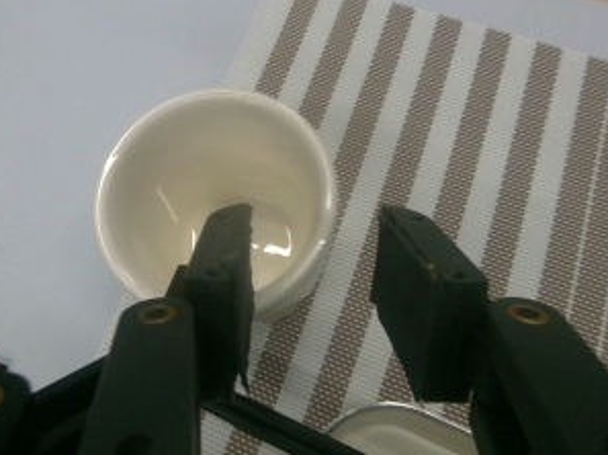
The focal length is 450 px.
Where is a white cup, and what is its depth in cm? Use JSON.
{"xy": [222, 150], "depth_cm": 14.0}
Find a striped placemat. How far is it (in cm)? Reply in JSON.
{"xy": [490, 130], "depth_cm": 19.0}
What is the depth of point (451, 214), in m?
0.18
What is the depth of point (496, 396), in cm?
6.7
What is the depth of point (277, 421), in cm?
13.7
